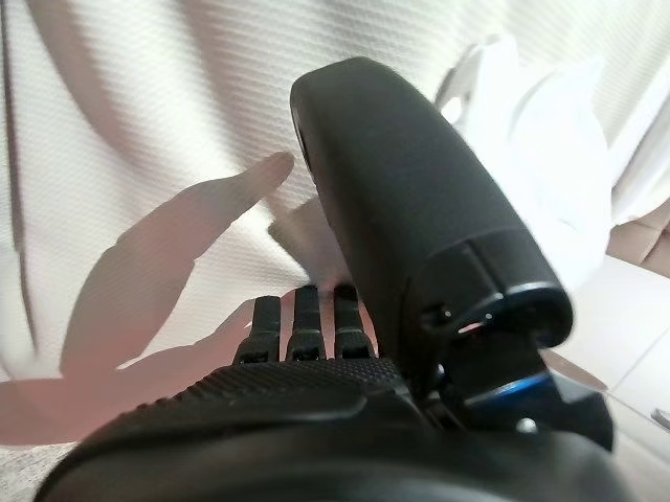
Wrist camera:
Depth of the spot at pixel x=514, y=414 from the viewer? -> Relative to the camera, the spot at pixel x=514, y=414 sits at a depth of 51mm.
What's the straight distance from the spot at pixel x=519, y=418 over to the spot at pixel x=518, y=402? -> The 3D distance between the spot at pixel x=519, y=418 and the spot at pixel x=518, y=402 comes to 3mm.
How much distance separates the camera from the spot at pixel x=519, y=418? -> The z-distance from the camera to the spot at pixel x=519, y=418 is 51mm.
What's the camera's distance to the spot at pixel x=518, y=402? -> Relative to the camera, the spot at pixel x=518, y=402 sits at a depth of 51mm.
